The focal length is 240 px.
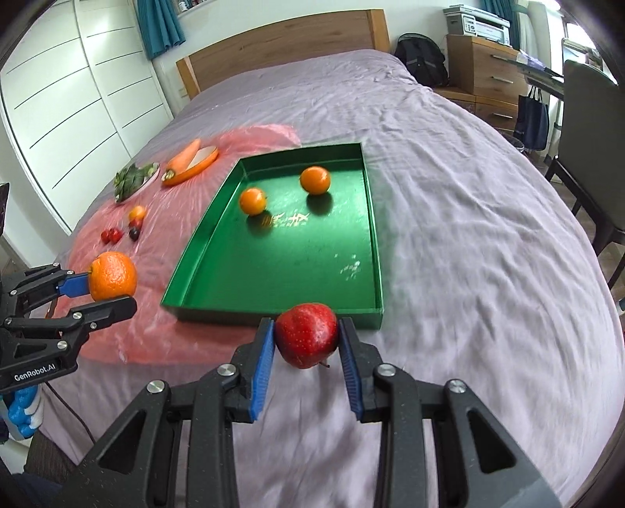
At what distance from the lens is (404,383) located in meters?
0.069

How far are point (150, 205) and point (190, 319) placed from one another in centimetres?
38.0

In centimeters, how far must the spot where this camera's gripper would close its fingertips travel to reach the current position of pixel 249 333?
10.6

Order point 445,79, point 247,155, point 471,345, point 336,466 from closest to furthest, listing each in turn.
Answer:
point 336,466 < point 471,345 < point 247,155 < point 445,79

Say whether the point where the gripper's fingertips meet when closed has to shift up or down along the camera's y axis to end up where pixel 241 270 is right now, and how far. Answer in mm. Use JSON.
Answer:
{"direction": "up", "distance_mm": 27}

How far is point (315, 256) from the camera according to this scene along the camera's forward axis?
0.260 metres

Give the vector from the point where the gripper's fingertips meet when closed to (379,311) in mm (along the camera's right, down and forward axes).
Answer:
(55, 0, 44)

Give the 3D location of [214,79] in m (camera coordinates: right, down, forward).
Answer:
(-0.685, -1.387, 1.340)

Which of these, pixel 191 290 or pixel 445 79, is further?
pixel 445 79

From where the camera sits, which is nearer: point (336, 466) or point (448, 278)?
point (336, 466)

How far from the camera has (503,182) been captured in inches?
10.00

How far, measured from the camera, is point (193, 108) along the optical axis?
1175 mm

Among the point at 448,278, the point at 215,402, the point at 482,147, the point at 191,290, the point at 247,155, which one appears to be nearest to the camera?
the point at 215,402

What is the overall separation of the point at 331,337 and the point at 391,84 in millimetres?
1065

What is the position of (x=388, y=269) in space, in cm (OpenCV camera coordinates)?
(8.1, 0.6, 22.6)

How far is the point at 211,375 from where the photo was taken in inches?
2.91

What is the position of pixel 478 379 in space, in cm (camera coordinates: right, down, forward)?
(13.2, 8.9, 13.2)

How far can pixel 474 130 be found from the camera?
0.367 metres

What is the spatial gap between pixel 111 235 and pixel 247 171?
0.348m

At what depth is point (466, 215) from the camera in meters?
0.234

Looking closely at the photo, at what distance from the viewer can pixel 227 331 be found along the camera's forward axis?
0.221 m

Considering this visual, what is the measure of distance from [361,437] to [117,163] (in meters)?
1.787

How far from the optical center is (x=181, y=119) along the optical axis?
44.76 inches

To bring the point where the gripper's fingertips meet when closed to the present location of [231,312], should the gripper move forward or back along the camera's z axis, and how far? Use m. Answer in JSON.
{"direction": "forward", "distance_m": 0.073}

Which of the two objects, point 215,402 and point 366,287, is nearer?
point 215,402

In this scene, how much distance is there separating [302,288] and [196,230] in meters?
0.161

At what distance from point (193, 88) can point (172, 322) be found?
6.532 ft
